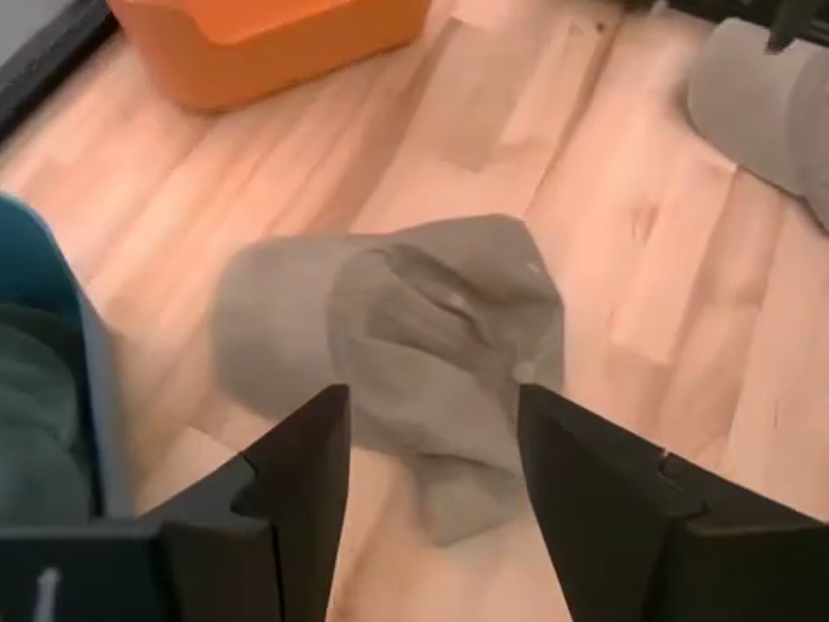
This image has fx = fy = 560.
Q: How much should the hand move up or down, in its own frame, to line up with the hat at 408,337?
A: Down: 7.1cm.
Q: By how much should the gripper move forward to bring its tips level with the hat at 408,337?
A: 21.5cm.
